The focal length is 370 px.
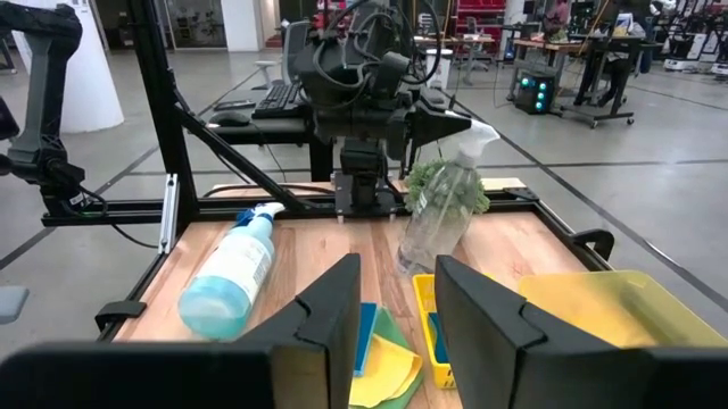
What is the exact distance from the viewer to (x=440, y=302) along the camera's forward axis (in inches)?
3.79

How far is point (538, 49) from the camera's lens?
5.07 metres

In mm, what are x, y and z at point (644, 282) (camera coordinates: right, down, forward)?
(386, 105, 507)

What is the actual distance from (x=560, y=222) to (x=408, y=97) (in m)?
0.45

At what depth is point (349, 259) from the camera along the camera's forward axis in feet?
0.33

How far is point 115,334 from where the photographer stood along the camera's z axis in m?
0.50

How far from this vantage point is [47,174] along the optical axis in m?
0.68

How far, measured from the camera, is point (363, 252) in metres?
0.67

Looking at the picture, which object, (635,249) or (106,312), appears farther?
(635,249)

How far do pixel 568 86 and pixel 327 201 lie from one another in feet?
18.08

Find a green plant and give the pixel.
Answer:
[477,198]

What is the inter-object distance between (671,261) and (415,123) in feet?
7.71

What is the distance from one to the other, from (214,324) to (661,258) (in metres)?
2.52

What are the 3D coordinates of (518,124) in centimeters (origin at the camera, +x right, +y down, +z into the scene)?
(184.3, -98.2, 443.3)

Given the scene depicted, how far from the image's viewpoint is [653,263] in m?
2.07

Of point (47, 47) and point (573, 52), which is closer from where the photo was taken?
point (47, 47)

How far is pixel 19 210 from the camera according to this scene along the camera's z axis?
256.5 cm

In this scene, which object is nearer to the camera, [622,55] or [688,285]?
[688,285]
